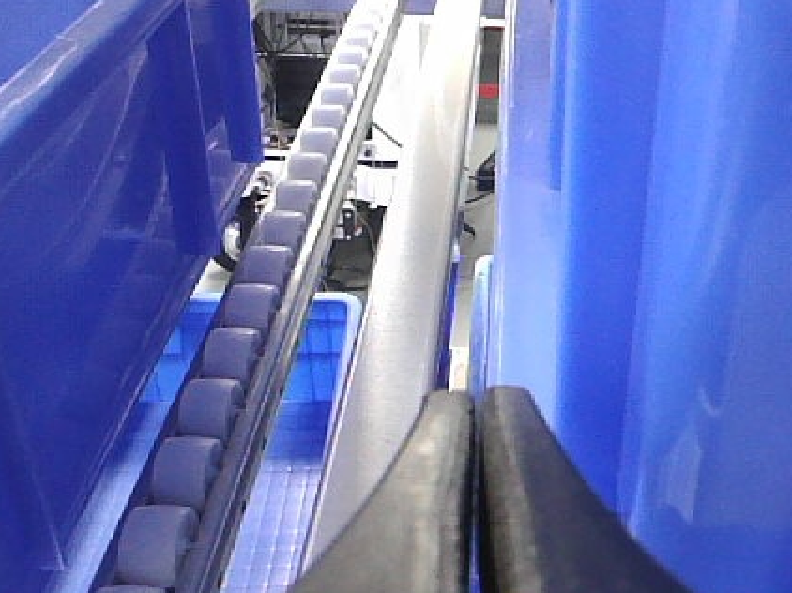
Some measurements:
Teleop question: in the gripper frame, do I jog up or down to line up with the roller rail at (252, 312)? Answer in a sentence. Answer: In the tool frame, the vertical direction toward the roller rail at (252, 312) is down.
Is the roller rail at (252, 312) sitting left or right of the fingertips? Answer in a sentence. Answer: To grasp the roller rail at (252, 312), the jaws have to slide left.
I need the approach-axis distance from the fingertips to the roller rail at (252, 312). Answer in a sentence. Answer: Depth-wise, along the approach, the roller rail at (252, 312) lies in front of the fingers by 264mm.
